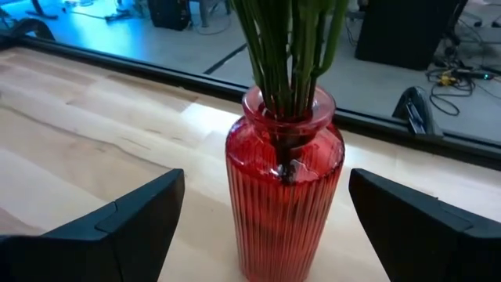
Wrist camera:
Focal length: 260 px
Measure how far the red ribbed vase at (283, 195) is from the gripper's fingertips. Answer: About 0.013 m.
